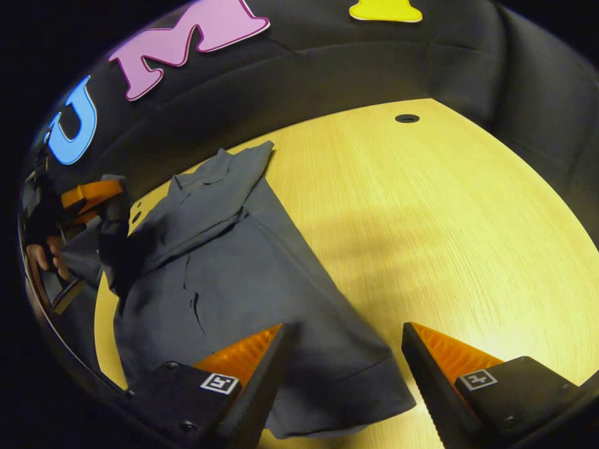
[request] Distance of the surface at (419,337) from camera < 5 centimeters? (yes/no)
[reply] no
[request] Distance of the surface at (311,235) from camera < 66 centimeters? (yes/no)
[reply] yes
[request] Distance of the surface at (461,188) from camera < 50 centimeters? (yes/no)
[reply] yes
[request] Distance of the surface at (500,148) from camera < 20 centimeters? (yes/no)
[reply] no
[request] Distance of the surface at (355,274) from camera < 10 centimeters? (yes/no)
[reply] no
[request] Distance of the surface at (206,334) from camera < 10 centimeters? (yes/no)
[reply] no
